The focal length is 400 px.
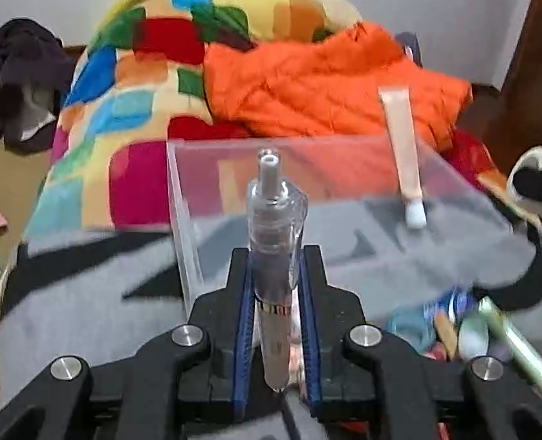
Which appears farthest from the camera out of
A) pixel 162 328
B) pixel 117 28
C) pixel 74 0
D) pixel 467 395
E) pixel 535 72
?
pixel 535 72

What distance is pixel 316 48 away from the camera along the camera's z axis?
0.68 meters

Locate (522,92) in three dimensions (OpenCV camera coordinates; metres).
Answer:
(1.585, -0.744, 2.039)

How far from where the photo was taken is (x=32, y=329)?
24.6cm

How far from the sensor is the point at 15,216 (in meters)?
0.65

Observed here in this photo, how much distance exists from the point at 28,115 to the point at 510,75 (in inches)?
102.34

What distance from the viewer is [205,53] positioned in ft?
2.52

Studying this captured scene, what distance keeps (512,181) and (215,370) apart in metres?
0.20

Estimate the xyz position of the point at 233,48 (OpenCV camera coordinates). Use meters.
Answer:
(-0.087, -0.383, 0.829)

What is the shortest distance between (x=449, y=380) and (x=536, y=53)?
256.3 centimetres

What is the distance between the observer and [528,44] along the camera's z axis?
189.2 cm

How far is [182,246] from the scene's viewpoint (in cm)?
23.6

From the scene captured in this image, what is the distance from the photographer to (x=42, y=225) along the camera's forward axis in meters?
0.47

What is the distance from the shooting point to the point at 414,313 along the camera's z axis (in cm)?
28.5

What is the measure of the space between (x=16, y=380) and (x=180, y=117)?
513mm

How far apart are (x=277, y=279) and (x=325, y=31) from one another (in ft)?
3.09

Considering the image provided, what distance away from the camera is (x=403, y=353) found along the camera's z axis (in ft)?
0.25

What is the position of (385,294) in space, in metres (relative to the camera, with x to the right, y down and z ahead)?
(0.086, 0.058, 0.291)

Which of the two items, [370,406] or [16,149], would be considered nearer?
[370,406]

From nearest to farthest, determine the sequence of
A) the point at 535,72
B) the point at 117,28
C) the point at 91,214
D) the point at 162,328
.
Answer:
the point at 162,328
the point at 91,214
the point at 117,28
the point at 535,72

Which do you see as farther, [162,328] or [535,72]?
[535,72]

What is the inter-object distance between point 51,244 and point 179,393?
29.0 cm

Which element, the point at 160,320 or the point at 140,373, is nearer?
the point at 140,373
